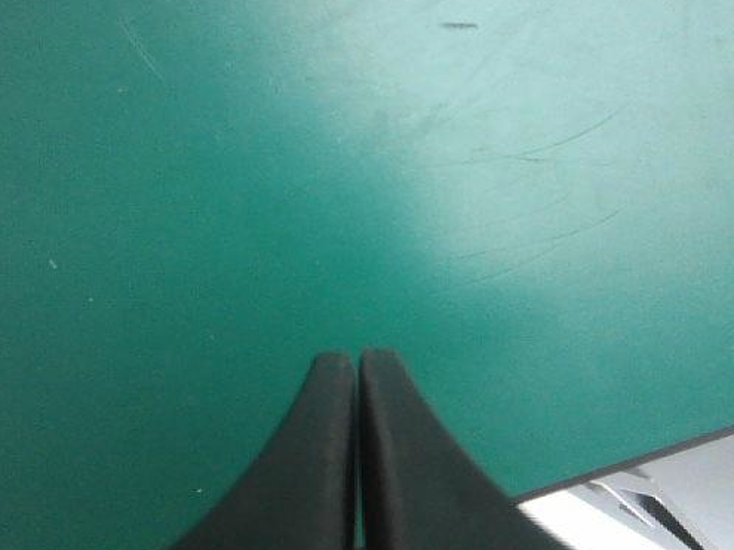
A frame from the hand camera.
Q: How far is the spot at (341, 414) from me, looking through this camera? Use a full sentence.
A: The camera's distance to the spot at (341, 414) comes out to 0.096m.
Q: Please tell me the depth of the spot at (255, 196) as seen from the camera. Use a full sentence.
A: The camera is separated from the spot at (255, 196) by 0.193m.
Q: Give me the depth of the spot at (584, 387). Use a full sentence.
A: Measured from the camera, the spot at (584, 387) is 0.205m away.
Q: depth of the spot at (288, 297)
Use a full sentence.
A: The camera's distance to the spot at (288, 297) comes out to 0.198m.
